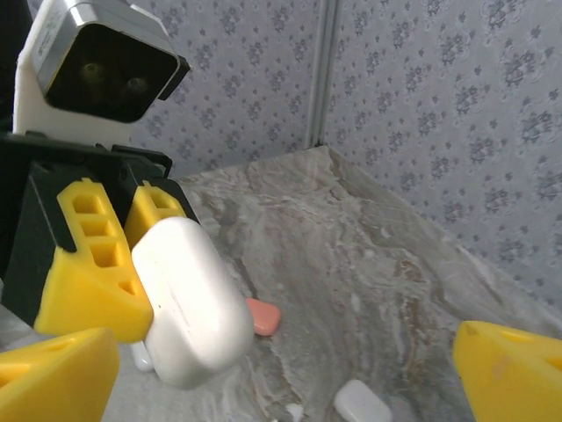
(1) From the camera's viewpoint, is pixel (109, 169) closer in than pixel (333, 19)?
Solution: yep
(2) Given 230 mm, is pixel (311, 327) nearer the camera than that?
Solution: nope
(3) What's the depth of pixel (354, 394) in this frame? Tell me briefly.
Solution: The camera depth at pixel (354, 394) is 379 mm.
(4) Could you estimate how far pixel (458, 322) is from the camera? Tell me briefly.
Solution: Pixel (458, 322) appears at a camera distance of 488 mm.
